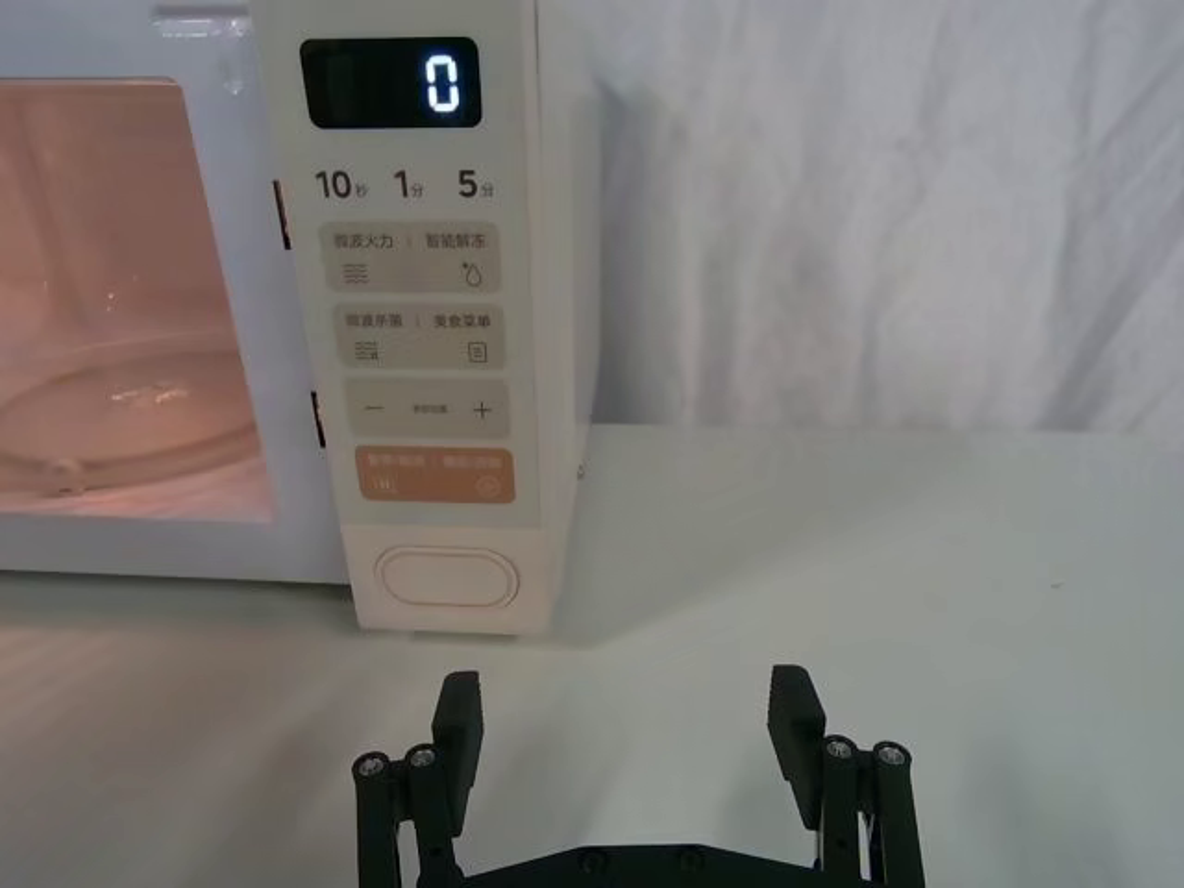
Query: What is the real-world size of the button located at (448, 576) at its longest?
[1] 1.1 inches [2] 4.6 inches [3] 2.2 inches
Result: [3]
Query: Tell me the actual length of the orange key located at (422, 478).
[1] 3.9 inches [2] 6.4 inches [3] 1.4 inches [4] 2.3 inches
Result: [4]
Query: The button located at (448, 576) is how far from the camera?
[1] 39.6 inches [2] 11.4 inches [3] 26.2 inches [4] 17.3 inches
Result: [2]
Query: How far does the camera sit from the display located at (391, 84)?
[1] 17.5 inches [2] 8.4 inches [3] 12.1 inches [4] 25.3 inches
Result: [2]
